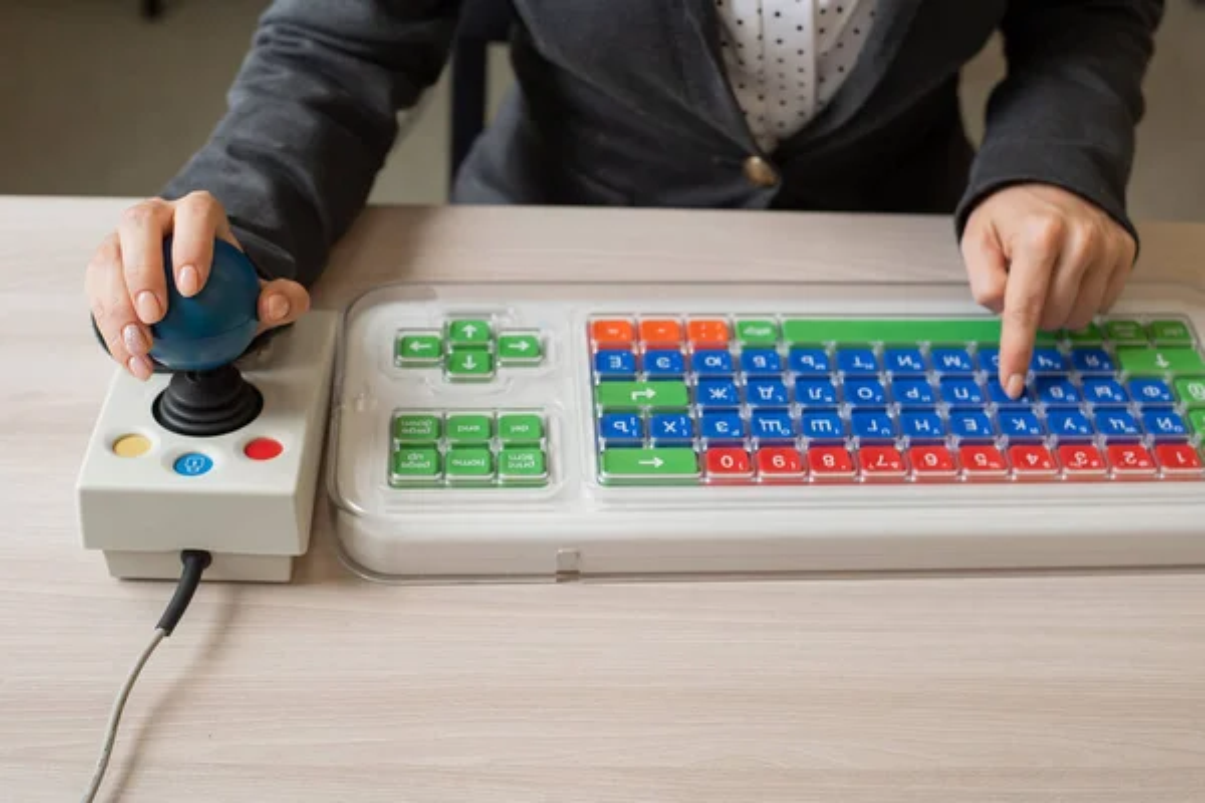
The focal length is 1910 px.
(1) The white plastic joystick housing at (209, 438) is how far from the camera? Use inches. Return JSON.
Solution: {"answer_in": 31.0}
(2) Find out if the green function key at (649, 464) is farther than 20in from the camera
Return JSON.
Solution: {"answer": true}
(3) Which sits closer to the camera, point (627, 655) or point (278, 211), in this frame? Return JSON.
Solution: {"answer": "point (627, 655)"}
